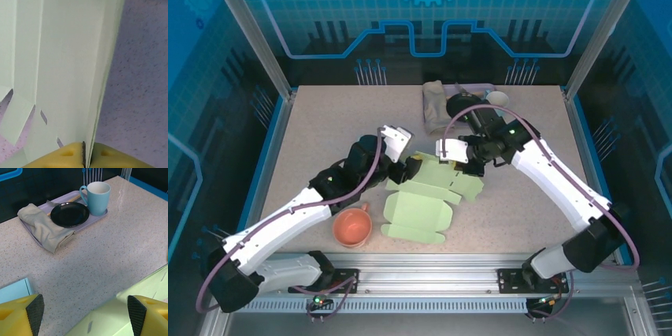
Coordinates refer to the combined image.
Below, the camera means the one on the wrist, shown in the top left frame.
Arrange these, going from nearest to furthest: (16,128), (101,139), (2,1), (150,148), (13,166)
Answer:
(2,1) → (16,128) → (13,166) → (101,139) → (150,148)

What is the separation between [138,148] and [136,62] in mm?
142

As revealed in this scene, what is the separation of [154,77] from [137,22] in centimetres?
9.4

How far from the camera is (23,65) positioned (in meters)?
0.190

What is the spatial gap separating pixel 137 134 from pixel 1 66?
9.43 inches

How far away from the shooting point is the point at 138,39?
1.099 ft

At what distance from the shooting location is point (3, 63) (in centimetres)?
19.8

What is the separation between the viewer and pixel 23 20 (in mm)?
179

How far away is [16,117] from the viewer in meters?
0.204

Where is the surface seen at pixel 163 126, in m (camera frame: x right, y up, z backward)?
(0.136, -0.072, -0.351)

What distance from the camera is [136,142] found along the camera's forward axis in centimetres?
33.9

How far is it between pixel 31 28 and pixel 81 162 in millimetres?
137

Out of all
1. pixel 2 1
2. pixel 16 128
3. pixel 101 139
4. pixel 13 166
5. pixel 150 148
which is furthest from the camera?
pixel 150 148

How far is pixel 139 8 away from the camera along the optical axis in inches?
13.16

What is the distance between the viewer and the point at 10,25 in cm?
18.6

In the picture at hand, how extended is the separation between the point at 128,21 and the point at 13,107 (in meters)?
0.227

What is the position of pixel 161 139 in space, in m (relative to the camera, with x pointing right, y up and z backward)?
(0.130, -0.094, -0.350)

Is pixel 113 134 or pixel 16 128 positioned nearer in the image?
pixel 16 128

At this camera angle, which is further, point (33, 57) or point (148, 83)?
point (148, 83)

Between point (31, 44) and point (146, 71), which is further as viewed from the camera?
point (146, 71)

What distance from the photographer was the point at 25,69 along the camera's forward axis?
18.9 cm

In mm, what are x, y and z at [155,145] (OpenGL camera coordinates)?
(120, -104, -347)

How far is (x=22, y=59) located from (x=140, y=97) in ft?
0.709
